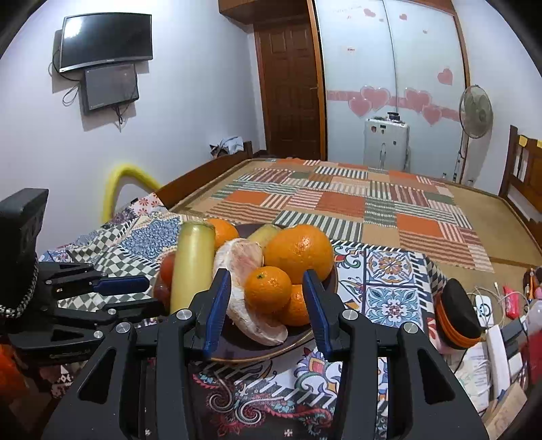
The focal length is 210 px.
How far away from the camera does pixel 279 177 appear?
105.3 cm

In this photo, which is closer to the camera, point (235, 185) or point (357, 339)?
point (357, 339)

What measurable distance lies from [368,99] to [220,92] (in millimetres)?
1495

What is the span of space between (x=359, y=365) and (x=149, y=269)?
0.29m

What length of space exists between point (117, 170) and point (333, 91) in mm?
1930

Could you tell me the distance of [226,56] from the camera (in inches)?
70.03

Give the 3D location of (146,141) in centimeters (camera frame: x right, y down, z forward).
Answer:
(-85.7, -60.8, 126.1)

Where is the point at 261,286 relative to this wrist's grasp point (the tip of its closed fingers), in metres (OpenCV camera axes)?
(-0.004, 0.006, 0.011)

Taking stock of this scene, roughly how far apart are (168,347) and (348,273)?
0.21 meters

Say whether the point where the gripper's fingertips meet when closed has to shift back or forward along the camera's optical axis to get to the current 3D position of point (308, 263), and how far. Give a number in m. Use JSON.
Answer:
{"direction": "forward", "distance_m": 0.040}

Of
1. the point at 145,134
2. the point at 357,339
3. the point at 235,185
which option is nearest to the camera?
the point at 357,339

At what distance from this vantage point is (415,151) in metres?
1.52

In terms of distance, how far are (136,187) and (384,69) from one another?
2.29 m

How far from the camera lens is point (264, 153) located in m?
2.92

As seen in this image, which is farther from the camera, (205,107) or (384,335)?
(205,107)

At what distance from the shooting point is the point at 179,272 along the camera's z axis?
6.16 inches

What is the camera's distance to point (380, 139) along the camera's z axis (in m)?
1.35

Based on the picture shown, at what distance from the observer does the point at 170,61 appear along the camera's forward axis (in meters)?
1.20

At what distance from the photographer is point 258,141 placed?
9.247 ft

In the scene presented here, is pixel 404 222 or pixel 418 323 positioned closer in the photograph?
pixel 418 323

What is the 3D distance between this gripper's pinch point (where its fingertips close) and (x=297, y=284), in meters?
0.05

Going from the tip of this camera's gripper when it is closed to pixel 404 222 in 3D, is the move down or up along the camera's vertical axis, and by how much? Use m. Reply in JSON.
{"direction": "up", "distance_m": 0.044}

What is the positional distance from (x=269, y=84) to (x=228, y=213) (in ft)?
7.89

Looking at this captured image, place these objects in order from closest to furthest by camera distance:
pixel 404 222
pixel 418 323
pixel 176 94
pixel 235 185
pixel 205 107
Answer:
pixel 418 323
pixel 404 222
pixel 235 185
pixel 176 94
pixel 205 107

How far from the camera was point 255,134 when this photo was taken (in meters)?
2.73

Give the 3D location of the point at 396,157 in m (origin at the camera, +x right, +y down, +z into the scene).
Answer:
(1.029, -0.529, 1.340)

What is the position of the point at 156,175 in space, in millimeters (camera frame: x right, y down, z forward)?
(-825, -380, 1418)
